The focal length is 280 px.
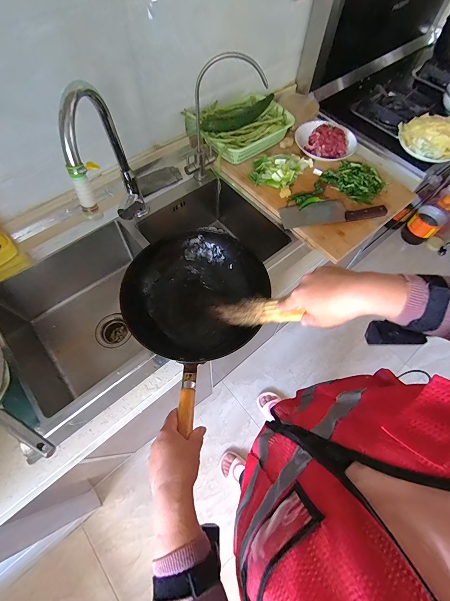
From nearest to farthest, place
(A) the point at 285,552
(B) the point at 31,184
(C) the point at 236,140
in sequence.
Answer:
(A) the point at 285,552
(B) the point at 31,184
(C) the point at 236,140

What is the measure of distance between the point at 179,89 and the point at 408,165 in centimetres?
75.2

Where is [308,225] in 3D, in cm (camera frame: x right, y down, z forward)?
(23.7, -21.1, 78.6)

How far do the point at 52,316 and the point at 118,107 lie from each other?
23.61 inches

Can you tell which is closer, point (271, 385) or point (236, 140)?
point (236, 140)

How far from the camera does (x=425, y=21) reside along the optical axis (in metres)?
1.24

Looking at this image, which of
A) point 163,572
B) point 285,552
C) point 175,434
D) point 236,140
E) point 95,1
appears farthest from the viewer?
point 236,140

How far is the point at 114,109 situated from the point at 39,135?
19.1 centimetres

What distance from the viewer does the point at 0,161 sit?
63.3 cm

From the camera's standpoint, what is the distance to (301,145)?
898 millimetres

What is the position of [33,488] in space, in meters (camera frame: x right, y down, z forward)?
(-0.356, 0.349, 0.515)

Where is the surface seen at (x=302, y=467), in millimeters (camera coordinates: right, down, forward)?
(89, 192, 318)

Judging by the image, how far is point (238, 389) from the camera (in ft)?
4.42

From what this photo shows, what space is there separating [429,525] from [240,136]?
2.984 feet

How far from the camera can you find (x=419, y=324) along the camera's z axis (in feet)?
1.06

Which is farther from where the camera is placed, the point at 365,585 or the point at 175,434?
the point at 175,434

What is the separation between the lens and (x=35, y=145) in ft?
2.15

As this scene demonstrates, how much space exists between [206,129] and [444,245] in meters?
1.62

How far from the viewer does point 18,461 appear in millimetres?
537

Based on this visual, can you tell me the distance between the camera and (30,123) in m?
0.62

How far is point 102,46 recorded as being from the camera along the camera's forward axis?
1.975 ft

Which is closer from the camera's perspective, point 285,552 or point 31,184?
point 285,552

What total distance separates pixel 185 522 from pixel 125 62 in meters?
0.90
